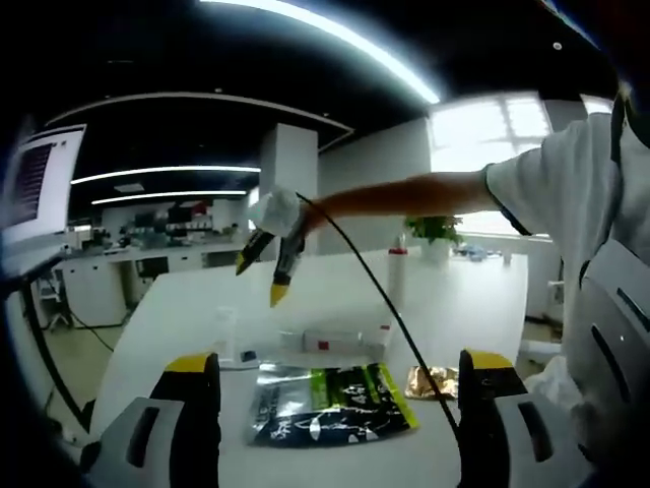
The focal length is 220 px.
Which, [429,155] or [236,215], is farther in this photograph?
[236,215]

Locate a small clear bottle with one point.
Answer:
(224,336)

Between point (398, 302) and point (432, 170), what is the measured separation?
2.534 m

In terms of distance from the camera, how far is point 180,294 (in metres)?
0.499

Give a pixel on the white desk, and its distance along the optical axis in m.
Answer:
(305, 304), 0.475 m

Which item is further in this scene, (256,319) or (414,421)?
(256,319)

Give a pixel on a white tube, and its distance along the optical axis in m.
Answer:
(331,341), 0.283 m

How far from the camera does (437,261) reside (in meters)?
1.067

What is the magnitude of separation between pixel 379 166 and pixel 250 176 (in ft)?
10.697

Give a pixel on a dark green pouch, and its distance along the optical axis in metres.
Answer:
[331, 404], 0.175 metres

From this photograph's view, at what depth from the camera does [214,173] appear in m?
4.310

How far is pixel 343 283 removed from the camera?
26.35 inches

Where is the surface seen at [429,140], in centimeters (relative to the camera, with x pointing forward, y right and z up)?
(235.1, 125.0, 152.8)

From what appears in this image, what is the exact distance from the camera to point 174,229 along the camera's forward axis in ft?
12.912

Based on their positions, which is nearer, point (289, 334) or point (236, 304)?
point (289, 334)

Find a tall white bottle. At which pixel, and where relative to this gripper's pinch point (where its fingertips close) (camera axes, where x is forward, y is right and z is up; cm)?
(398, 273), offset (33.7, 14.5, 1.2)

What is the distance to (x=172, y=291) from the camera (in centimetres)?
52.0

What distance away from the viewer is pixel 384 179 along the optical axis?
2953mm

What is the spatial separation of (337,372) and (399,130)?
3.239 metres

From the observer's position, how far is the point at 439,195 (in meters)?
0.325

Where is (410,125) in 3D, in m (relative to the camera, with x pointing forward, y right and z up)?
(2.491, 1.076, 1.844)

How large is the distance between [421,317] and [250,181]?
544.5 centimetres
